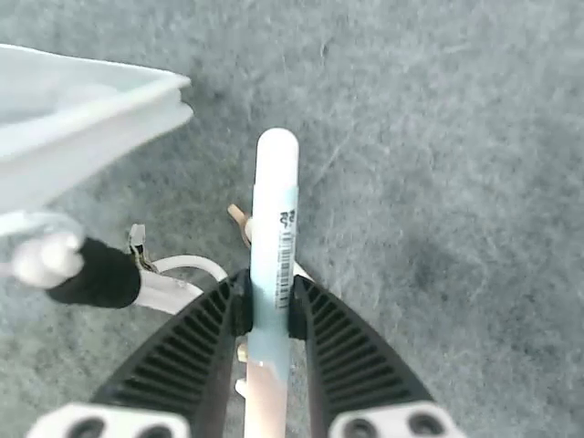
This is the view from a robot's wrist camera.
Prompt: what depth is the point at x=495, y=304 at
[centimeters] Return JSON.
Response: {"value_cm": 21.6}

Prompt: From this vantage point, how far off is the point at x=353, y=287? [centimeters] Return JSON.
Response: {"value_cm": 22.3}

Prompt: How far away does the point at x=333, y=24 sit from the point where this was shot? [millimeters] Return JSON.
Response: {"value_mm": 281}

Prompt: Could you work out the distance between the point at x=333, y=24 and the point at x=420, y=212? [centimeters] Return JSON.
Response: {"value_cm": 14.4}

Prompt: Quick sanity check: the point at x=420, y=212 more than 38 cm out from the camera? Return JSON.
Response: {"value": false}

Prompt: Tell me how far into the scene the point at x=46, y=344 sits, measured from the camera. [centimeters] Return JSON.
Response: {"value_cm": 23.4}

